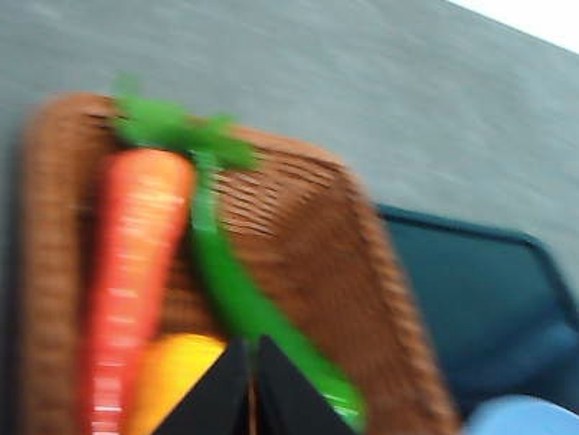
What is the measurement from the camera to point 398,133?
1.967 feet

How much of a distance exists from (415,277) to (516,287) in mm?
111

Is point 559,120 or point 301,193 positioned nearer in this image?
point 301,193

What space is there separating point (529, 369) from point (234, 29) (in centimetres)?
35.9

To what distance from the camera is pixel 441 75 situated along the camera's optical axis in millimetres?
730

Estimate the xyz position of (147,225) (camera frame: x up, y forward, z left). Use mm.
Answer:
(-4, 295, 65)

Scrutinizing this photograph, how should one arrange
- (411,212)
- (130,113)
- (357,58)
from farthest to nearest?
(357,58) → (411,212) → (130,113)

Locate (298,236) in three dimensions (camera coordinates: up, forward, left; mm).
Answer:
(-12, 404, -6)

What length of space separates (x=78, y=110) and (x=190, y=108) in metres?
0.160

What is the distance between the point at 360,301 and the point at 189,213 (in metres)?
0.107

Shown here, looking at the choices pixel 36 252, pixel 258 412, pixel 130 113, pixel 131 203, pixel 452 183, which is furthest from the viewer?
pixel 452 183

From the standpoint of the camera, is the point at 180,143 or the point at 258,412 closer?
the point at 258,412

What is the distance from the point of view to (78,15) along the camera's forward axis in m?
0.463

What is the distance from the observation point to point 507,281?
1.764 ft

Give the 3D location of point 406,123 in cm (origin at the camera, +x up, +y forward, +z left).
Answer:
(8.9, 62.1, -11.1)

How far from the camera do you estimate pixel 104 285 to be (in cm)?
28.3

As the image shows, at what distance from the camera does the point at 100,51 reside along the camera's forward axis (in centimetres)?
45.1

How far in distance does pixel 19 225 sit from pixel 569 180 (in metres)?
0.605

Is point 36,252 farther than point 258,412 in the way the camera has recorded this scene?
Yes

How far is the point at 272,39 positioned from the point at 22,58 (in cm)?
24.7

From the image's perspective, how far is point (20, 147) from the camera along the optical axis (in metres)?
0.362

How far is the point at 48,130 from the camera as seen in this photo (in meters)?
0.290

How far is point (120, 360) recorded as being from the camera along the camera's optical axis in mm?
269
